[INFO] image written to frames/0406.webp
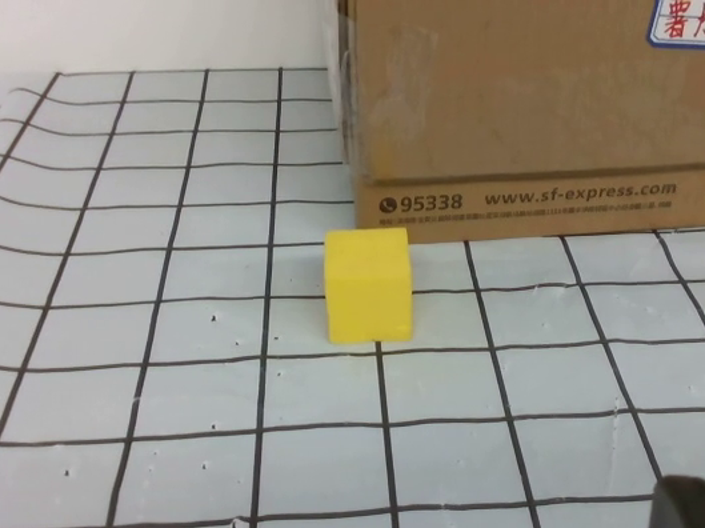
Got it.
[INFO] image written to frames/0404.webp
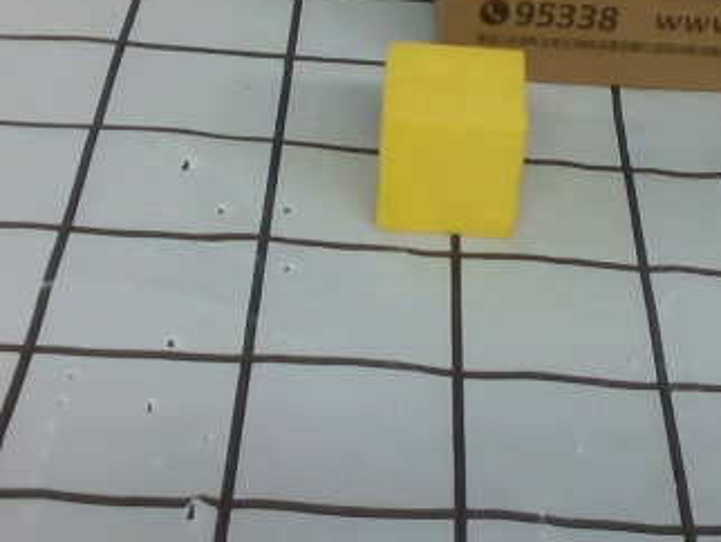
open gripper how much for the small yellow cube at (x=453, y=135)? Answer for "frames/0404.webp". around 3.6 cm
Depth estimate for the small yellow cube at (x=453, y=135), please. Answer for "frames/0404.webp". around 32.8 cm
